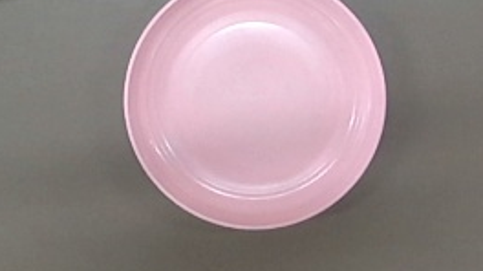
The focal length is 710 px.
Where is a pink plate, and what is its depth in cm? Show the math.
Location: (255, 99)
Edge pixels: (125, 99), (385, 99)
Apparent size = 385 − 125 = 260 px
True size ≈ 19.7 cm
Distance from the camera = focal length × true size / apparent size = 710 × 19.7 / 260 = 53.8 cm
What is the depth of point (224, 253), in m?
0.573
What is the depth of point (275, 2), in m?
0.546
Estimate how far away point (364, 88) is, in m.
0.544
